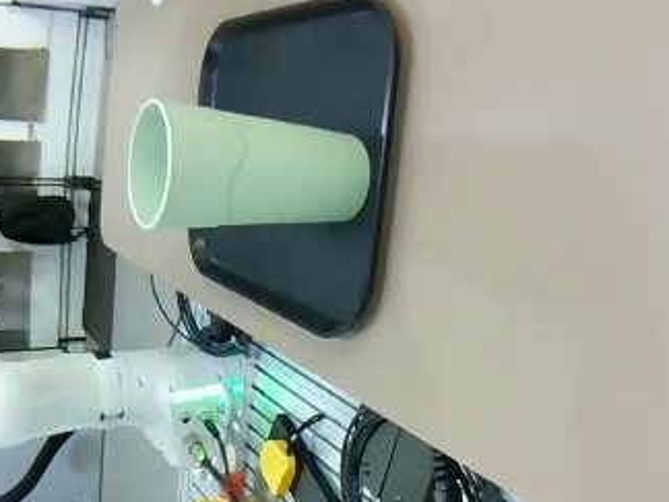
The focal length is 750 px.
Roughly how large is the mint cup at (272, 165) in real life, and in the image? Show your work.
Real span ≈ 17.3 cm
Opposite edges: (129, 165), (368, 165)
Span in the image = 368 − 129 = 239 px
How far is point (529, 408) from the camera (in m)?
0.412
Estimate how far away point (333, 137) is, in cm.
52.5
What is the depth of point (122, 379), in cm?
102.0
